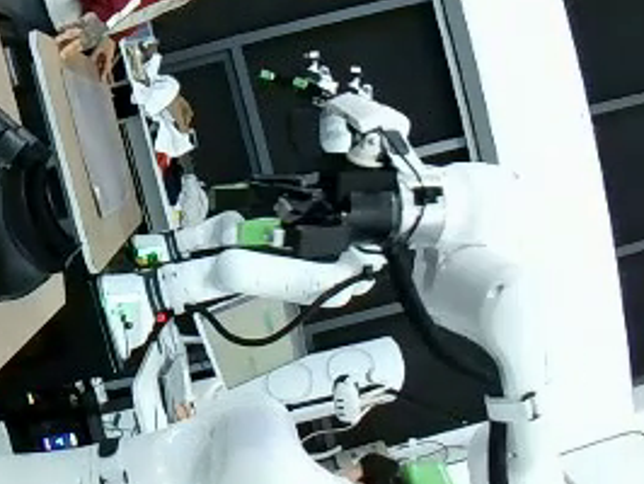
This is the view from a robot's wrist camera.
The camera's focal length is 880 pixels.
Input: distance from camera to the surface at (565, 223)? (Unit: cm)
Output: 454.2 centimeters, roughly.
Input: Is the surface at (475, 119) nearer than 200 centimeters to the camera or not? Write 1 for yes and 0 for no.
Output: 0
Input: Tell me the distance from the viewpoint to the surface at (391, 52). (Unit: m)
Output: Close to 4.747 meters.
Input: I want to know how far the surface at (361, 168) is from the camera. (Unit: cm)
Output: 87.9 centimeters, roughly.
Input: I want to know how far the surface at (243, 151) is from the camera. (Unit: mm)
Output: I'd say 4845 millimeters.
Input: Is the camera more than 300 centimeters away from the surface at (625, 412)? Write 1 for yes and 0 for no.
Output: 1
